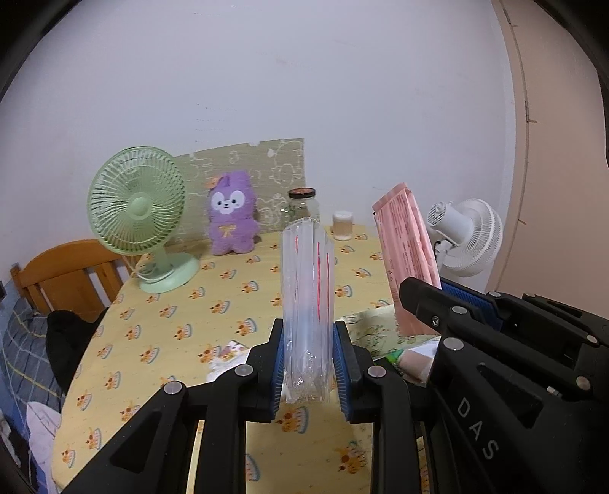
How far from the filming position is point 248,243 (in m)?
0.60

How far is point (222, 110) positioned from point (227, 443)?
2.273ft

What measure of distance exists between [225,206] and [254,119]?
0.26 m

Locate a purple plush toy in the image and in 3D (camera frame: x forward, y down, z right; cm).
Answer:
[231,214], at (56.2, -13.1, -19.1)

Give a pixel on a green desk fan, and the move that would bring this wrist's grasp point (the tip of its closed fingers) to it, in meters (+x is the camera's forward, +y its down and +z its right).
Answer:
[141,217], offset (0.214, -0.124, -0.303)

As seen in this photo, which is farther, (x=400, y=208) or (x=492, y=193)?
(x=492, y=193)

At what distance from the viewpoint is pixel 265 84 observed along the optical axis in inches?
19.53

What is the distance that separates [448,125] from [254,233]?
0.80 metres

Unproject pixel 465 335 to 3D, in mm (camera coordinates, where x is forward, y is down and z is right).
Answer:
(70, 26, 58)

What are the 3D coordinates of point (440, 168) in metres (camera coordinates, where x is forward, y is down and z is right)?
(0.724, -0.364, 0.500)

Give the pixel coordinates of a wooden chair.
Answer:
[65, 277]

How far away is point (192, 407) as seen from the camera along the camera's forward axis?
0.06 meters

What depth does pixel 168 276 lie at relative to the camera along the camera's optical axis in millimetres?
483

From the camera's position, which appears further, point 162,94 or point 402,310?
point 162,94

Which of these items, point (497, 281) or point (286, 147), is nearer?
point (286, 147)

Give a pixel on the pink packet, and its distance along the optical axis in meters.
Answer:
[409, 255], 0.126 meters

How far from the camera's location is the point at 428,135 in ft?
2.14

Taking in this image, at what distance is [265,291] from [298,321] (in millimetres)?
356

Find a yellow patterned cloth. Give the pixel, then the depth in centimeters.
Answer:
[213, 300], 43.4 centimeters

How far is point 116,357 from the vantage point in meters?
0.29

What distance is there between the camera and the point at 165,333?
354 millimetres

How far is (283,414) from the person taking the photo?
238 mm
